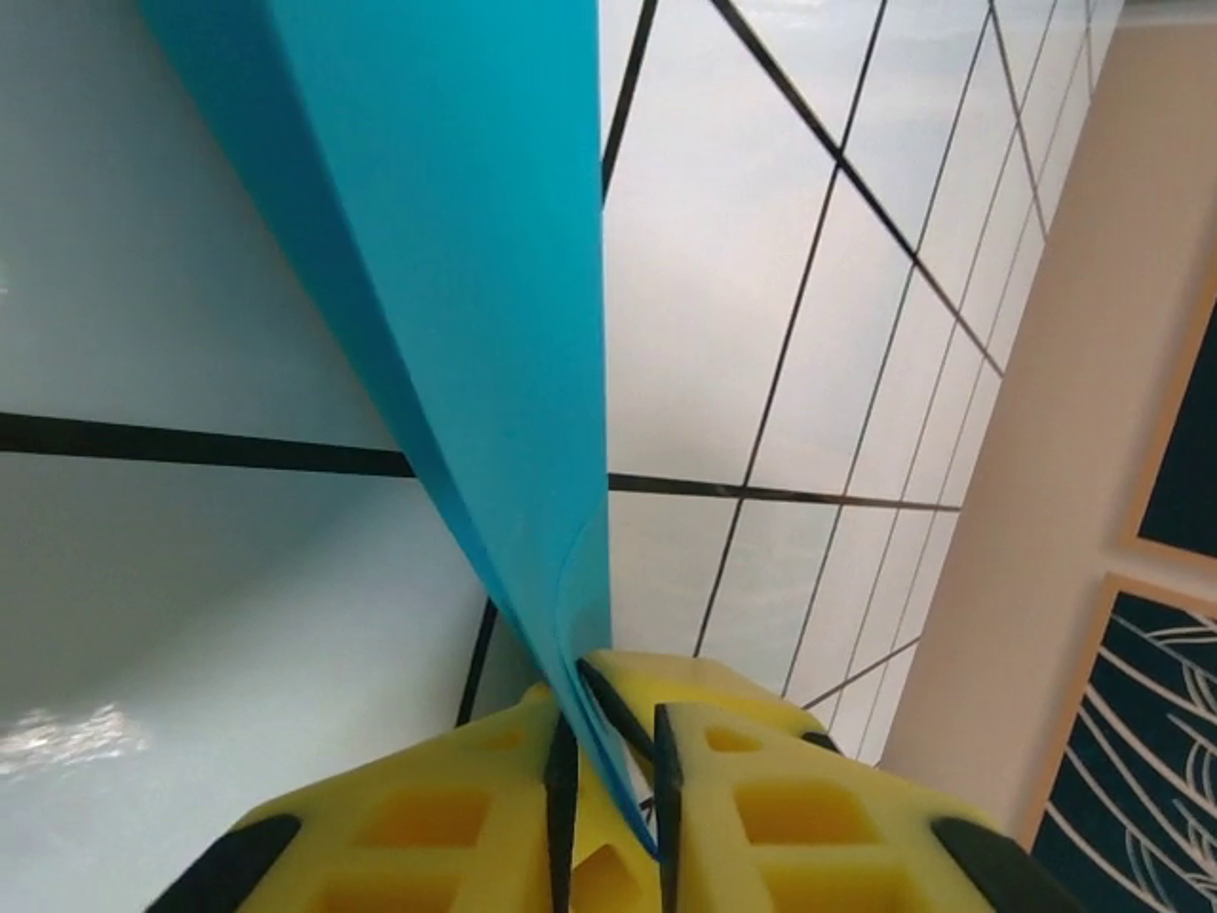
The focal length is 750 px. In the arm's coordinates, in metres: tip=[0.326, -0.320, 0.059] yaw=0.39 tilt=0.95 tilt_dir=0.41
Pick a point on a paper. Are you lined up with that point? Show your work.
Paper: at (457, 286)
Spot straight below the gripper: (369, 601)
Gap right in the picture: about 0.017 m
Gap up in the picture: about 0.047 m
Picture right, in the arm's axes = (cos(yaw), sin(yaw)) = (cos(0.39), sin(0.39)) = (0.925, 0.380)
Picture up, in the arm's axes = (-sin(yaw), cos(yaw)) = (-0.380, 0.925)
Move = gap right * picture right + gap up * picture up = 0.017 * (0.925, 0.380) + 0.047 * (-0.380, 0.925) = (-0.002, 0.050) m
Target = tip + move = (0.326, -0.320) + (-0.002, 0.050) = (0.324, -0.270) m
Length of the move = sqrt((-0.002)^2 + 0.050^2) = 0.050 m
Lined up (within 0.02 m)? 0.050 >= 0.02, so no
